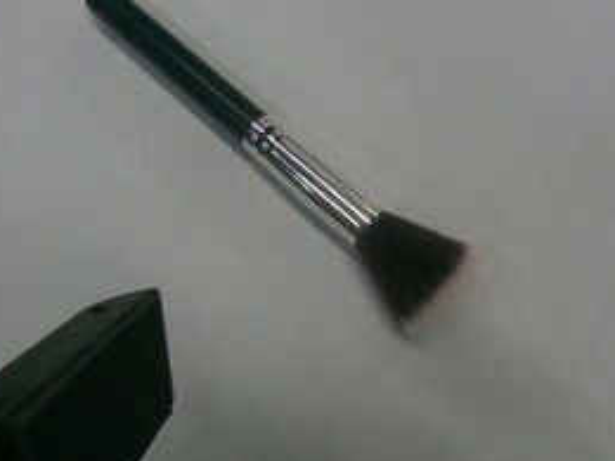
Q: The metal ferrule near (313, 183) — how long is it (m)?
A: 0.045 m
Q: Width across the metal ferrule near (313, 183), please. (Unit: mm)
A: 11 mm
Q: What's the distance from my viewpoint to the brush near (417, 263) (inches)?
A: 5.4 in
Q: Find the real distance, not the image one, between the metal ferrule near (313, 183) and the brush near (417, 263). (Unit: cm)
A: 4.0 cm
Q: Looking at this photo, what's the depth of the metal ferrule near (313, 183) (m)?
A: 0.149 m
